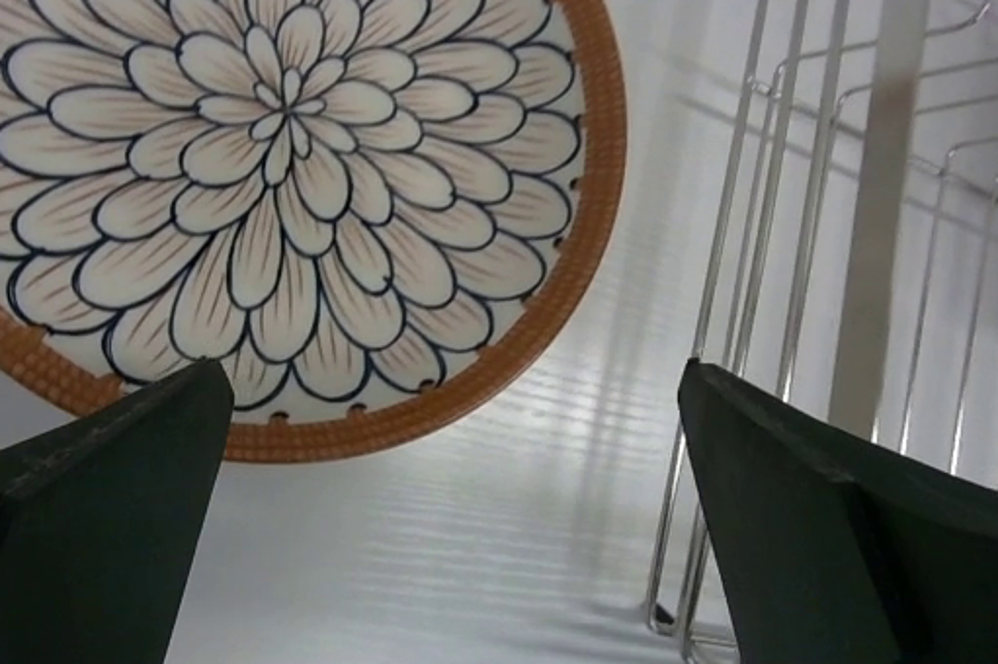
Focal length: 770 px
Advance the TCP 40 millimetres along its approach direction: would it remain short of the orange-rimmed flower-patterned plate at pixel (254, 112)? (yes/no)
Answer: yes
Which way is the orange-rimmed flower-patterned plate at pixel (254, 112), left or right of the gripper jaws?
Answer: left
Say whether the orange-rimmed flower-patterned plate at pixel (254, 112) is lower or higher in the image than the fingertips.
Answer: higher
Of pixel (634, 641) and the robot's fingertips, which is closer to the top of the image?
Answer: the robot's fingertips
